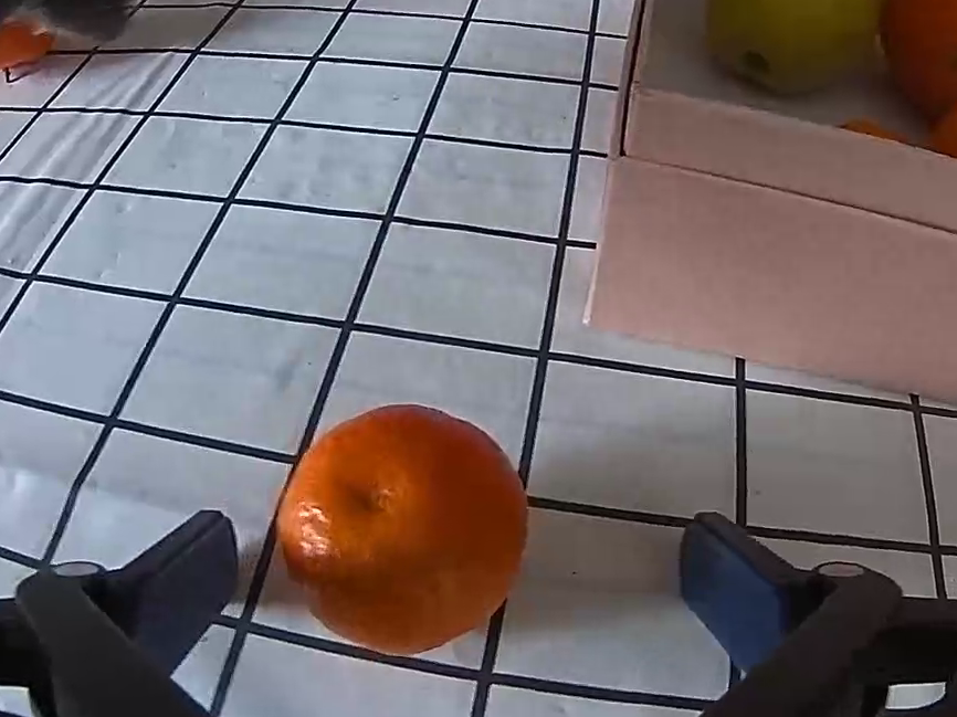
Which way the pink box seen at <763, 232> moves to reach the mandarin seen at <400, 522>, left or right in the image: left.
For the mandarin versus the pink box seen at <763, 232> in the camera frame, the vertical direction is down.
